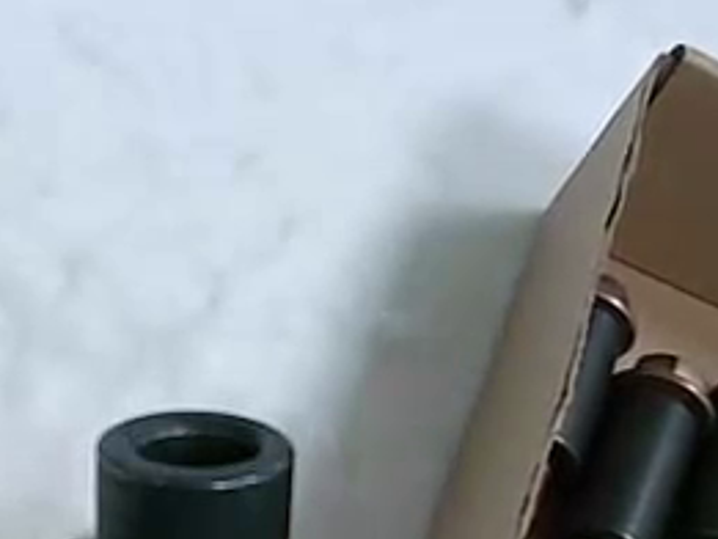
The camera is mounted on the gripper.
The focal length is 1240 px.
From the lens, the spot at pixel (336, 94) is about 27.1 centimeters away.
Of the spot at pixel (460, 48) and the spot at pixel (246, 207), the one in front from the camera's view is the spot at pixel (246, 207).
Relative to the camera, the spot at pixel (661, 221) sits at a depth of 25.3 centimeters.
